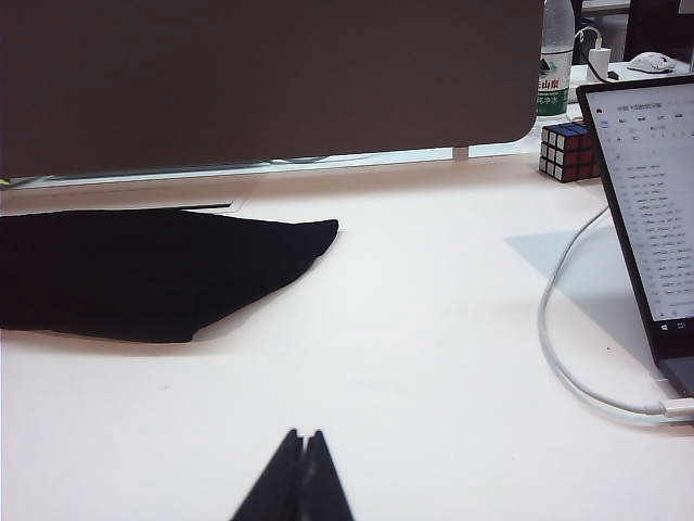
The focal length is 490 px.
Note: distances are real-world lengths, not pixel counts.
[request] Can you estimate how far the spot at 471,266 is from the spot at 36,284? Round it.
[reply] 41 centimetres
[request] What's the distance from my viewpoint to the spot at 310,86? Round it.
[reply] 67 centimetres
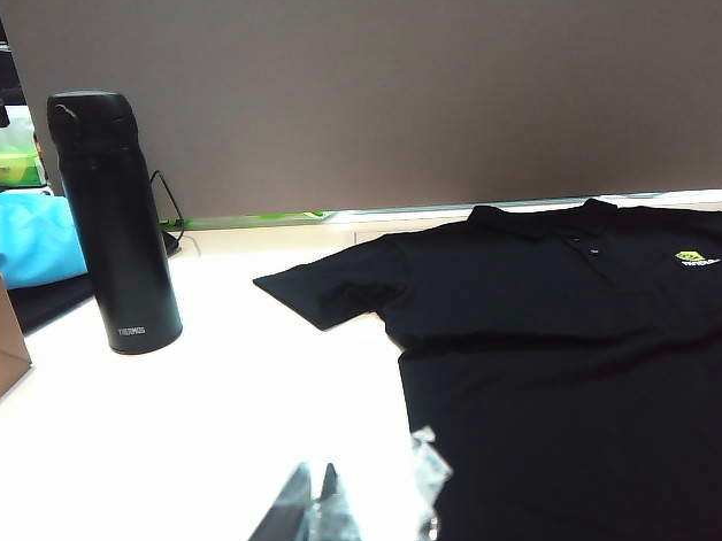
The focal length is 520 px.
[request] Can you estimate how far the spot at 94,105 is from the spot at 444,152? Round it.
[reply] 47 centimetres
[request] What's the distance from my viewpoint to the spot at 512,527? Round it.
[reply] 28 centimetres
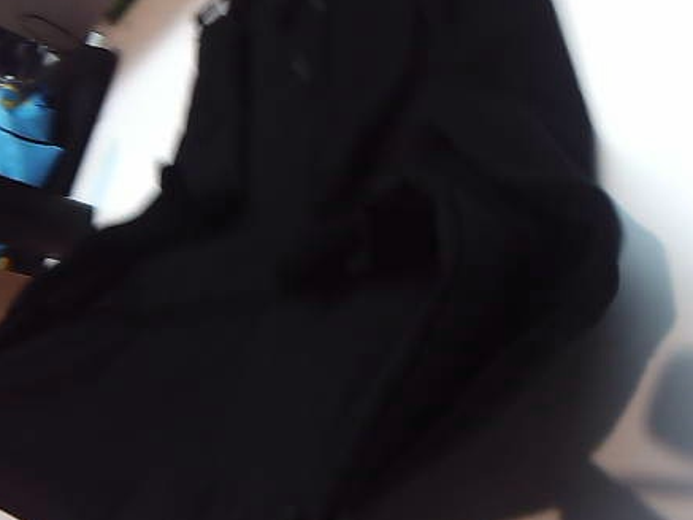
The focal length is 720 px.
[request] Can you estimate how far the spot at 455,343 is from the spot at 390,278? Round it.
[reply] 9 centimetres
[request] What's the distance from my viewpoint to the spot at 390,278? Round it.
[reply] 29 centimetres
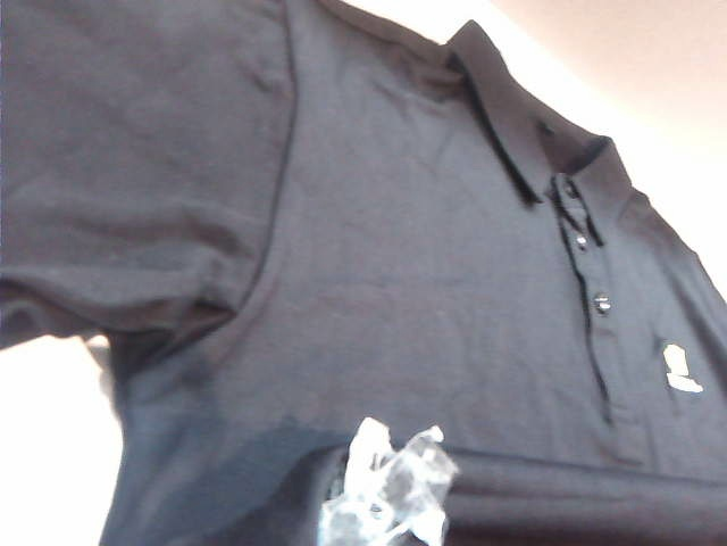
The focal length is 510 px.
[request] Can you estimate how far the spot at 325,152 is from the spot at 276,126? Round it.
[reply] 2 centimetres
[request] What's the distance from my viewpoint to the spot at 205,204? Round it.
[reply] 16 centimetres
